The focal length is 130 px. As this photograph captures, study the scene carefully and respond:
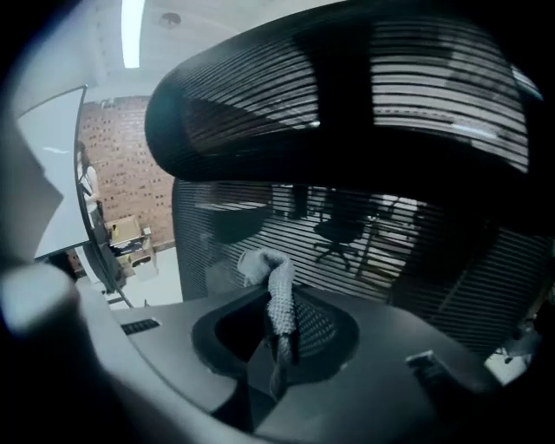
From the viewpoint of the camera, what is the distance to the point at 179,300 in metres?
0.986

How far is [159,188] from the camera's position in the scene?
5.064 feet

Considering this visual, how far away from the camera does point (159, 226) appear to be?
1.613 metres

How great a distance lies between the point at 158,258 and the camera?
1.456 meters

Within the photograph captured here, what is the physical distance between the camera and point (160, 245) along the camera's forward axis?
163.4 cm

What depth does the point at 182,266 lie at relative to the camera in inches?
7.75

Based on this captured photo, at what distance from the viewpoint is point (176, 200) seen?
0.186 meters

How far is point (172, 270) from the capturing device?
1.324 metres

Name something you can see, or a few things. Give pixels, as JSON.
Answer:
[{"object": "cloth", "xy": [276, 291]}]
